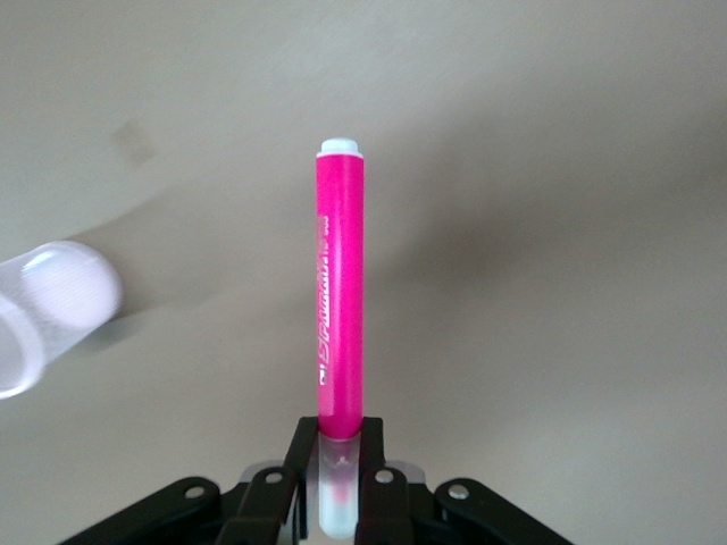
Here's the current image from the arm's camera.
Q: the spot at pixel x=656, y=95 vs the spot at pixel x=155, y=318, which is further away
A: spot at pixel x=155, y=318
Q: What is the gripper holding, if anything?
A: It is holding a pink marker by its clear cap end.
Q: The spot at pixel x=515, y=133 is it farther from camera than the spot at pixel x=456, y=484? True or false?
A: True
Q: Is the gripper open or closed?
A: Closed on an object
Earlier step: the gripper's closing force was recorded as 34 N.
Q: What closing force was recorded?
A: 34 N
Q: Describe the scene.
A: A black gripper at the bottom of the view has a bright pink marker between its fingers, with the clear cap end at the bottom. A translucent, whitish cylindrical container is partly visible at the left edge. The background is a plain, light grey surface with soft shadows.
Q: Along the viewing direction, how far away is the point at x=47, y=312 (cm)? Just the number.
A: 30.7
